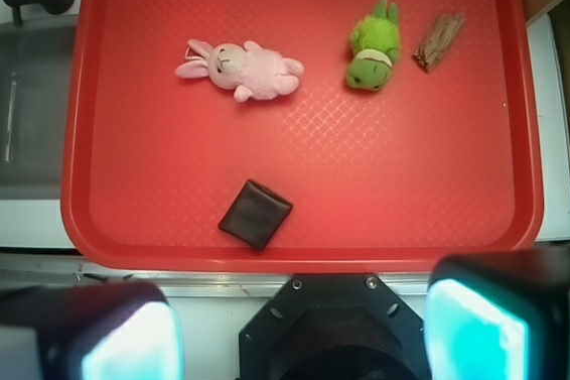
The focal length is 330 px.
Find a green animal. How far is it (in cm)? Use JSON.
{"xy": [374, 57], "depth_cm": 26.1}
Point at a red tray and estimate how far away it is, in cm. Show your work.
Position in the image: (423, 185)
Endpoints: (68, 105), (535, 105)
Apparent span = 535 - 68 = 467 px
Real span ≈ 40.9 cm
Distance = focal length × real span / apparent span = 330 × 40.9 / 467 = 28.9 cm
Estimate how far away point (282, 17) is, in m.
0.30
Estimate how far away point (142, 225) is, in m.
0.28
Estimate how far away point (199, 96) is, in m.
0.29
